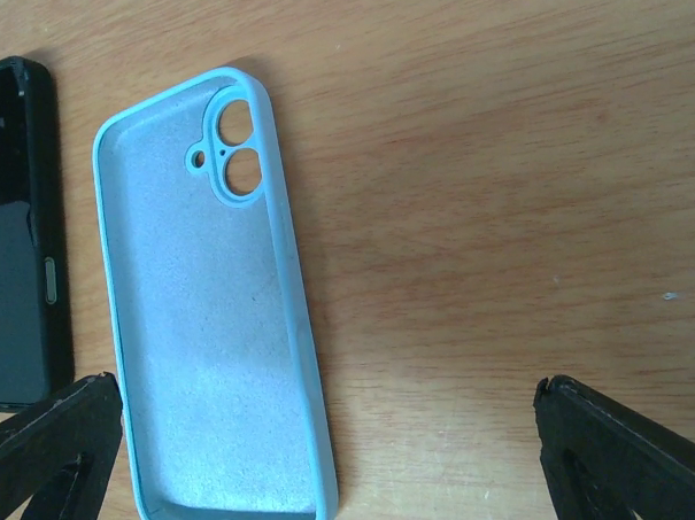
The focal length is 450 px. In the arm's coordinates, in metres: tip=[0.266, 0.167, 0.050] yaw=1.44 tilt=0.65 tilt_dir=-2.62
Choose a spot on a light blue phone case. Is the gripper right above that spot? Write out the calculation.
Light blue phone case: at (229, 439)
Spot straight below the gripper: (386, 363)
Error right in the picture ≈ -0.056 m
Error up in the picture ≈ -0.032 m
Picture right, in the arm's axes = (cos(yaw), sin(yaw)) = (cos(1.44), sin(1.44)) = (0.130, 0.991)
Picture up, in the arm's axes = (-sin(yaw), cos(yaw)) = (-0.991, 0.130)
Move = error right × picture right + error up × picture up = -0.056 × (0.130, 0.991) + (-0.032) × (-0.991, 0.130) = (0.024, -0.060) m
Goal = tip + move = (0.266, 0.167) + (0.024, -0.060) = (0.290, 0.107) m
Length of the move = √(0.024² + (-0.060)²) = 0.065 m
Lined up (within 0.02 m)? 0.065 ≥ 0.02, so no
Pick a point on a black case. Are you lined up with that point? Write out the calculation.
Black case: at (53, 373)
Spot straight below the gripper: (386, 363)
Error right in the picture ≈ -0.137 m
Error up in the picture ≈ -0.016 m
Picture right, in the arm's axes = (cos(yaw), sin(yaw)) = (cos(1.44), sin(1.44)) = (0.130, 0.991)
Picture up, in the arm's axes = (-sin(yaw), cos(yaw)) = (-0.991, 0.130)
Move = error right × picture right + error up × picture up = -0.137 × (0.130, 0.991) + (-0.016) × (-0.991, 0.130) = (-0.002, -0.138) m
Goal = tip + move = (0.266, 0.167) + (-0.002, -0.138) = (0.264, 0.029) m
Length of the move = √((-0.002)² + (-0.138)²) = 0.138 m
Lined up (within 0.02 m)? 0.138 ≥ 0.02, so no
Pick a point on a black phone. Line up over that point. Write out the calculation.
Black phone: at (17, 362)
Spot straight below the gripper: (386, 363)
Error right in the picture ≈ -0.157 m
Error up in the picture ≈ -0.013 m
Picture right, in the arm's axes = (cos(yaw), sin(yaw)) = (cos(1.44), sin(1.44)) = (0.130, 0.991)
Picture up, in the arm's axes = (-sin(yaw), cos(yaw)) = (-0.991, 0.130)
Move = error right × picture right + error up × picture up = -0.157 × (0.130, 0.991) + (-0.013) × (-0.991, 0.130) = (-0.008, -0.157) m
Goal = tip + move = (0.266, 0.167) + (-0.008, -0.157) = (0.258, 0.010) m
Length of the move = √((-0.008)² + (-0.157)²) = 0.157 m
Lined up before moving (within 0.02 m)? 0.157 ≥ 0.02, so no
